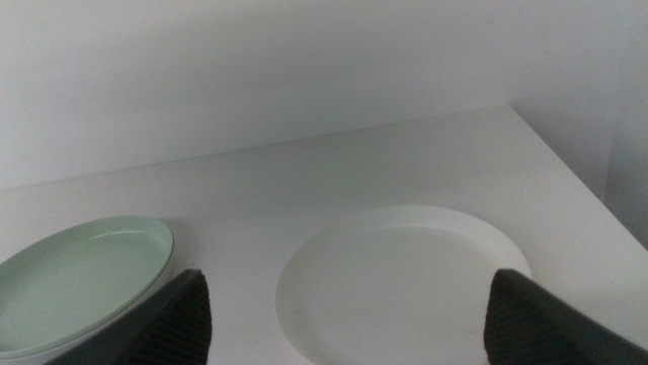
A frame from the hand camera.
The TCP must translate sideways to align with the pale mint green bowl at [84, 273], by 0.24 meters to the left.
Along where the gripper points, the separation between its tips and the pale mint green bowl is 0.29 meters.
